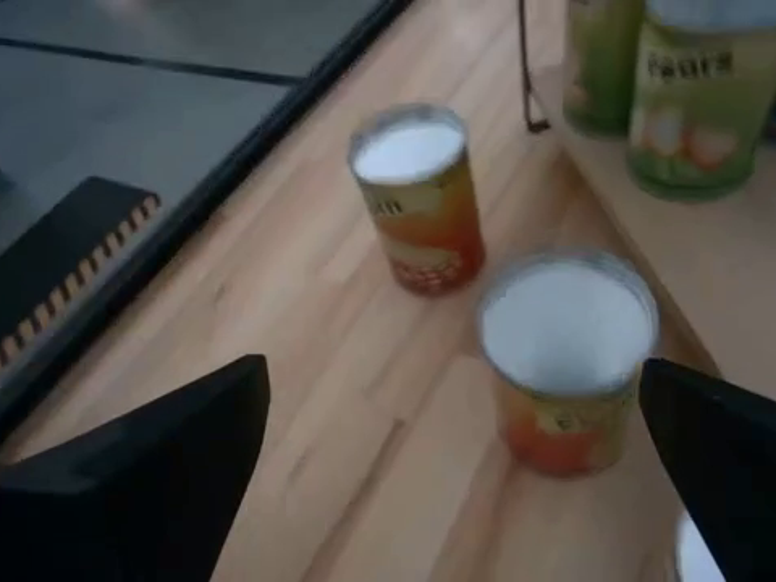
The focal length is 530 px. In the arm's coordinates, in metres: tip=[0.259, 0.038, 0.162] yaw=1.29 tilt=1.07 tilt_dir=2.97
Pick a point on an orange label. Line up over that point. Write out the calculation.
Orange label: pixel (560, 440)
Going straight down, the gripper lands at: (511, 580)
Offset right in the image ≈ 0.028 m
Offset up in the image ≈ 0.040 m
Image right, in the arm's axes = (cos(yaw), sin(yaw)) = (cos(1.29), sin(1.29)) = (0.277, 0.961)
Image up, in the arm's axes = (-sin(yaw), cos(yaw)) = (-0.961, 0.277)
Move = offset right × image right + offset up × image up = 0.028 × (0.277, 0.961) + 0.040 × (-0.961, 0.277) = (-0.031, 0.038) m
Goal = tip + move = (0.259, 0.038) + (-0.031, 0.038) = (0.228, 0.076) m
Length of the move = √((-0.031)² + 0.038²) = 0.049 m
Lined up before moving (within 0.02 m)? 0.049 ≥ 0.02, so no
